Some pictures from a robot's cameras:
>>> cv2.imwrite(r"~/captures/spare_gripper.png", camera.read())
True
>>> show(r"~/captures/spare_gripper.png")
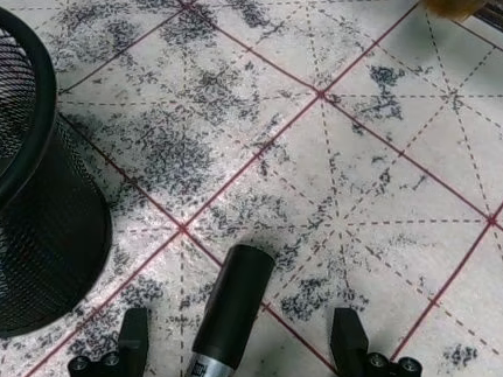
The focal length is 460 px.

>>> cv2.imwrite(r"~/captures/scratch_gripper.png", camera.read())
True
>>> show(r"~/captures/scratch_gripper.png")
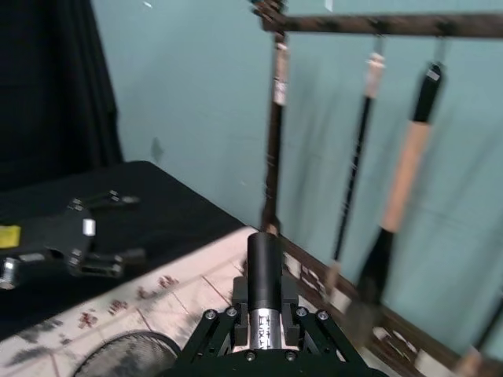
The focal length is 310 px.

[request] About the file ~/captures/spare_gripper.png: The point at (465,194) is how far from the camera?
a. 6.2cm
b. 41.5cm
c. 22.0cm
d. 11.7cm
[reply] c
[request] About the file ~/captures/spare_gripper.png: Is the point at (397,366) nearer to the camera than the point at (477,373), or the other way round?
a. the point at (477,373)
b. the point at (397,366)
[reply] b
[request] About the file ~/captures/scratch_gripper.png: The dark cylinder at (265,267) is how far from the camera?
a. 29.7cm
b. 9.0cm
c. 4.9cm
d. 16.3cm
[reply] d
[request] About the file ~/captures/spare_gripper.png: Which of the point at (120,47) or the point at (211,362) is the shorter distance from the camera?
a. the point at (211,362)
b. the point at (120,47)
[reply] a
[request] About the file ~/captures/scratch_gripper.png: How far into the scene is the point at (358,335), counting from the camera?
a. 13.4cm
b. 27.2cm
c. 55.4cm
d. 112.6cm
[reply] b
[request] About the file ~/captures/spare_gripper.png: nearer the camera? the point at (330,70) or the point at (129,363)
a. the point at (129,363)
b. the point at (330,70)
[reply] a
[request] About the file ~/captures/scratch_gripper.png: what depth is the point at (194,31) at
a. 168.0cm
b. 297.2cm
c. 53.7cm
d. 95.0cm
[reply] c
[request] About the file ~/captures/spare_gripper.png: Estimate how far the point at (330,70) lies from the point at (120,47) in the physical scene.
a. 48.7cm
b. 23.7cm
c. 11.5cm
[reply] c
